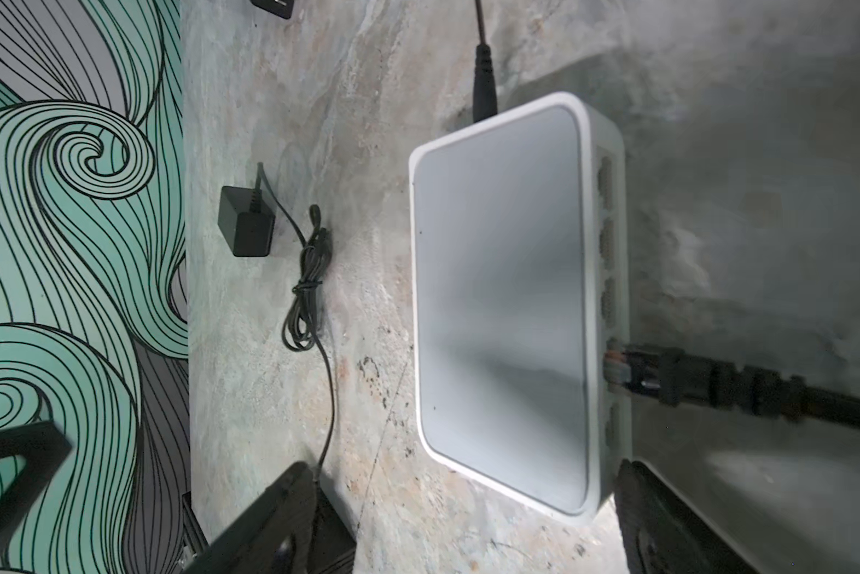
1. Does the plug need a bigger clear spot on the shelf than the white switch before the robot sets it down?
no
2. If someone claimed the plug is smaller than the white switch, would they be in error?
no
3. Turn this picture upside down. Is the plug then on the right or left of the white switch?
left
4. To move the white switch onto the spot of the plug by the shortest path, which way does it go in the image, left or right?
right
